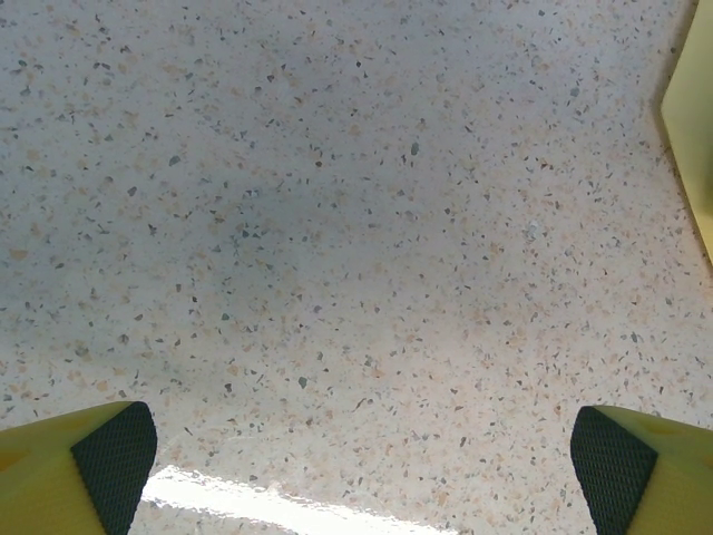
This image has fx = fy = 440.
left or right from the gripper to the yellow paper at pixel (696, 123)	right
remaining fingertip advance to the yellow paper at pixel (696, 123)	158mm
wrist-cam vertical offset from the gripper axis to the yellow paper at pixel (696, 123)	39mm up
